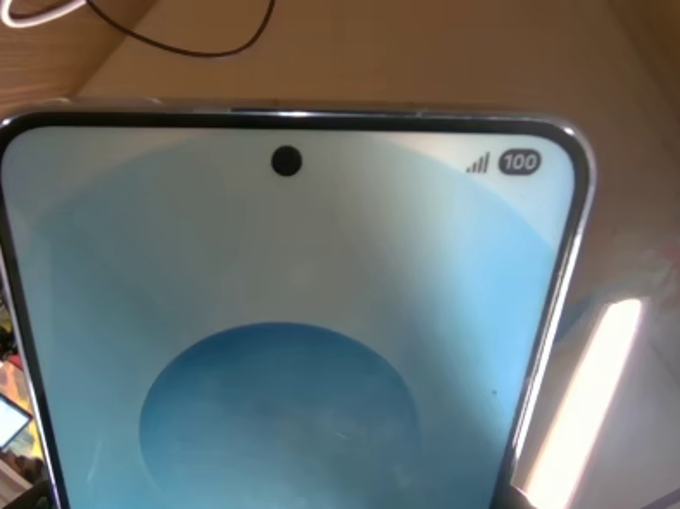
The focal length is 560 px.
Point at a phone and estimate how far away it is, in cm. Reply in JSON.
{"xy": [285, 270], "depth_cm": 7.1}
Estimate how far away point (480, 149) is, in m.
0.064
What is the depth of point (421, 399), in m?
0.079
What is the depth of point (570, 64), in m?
0.771
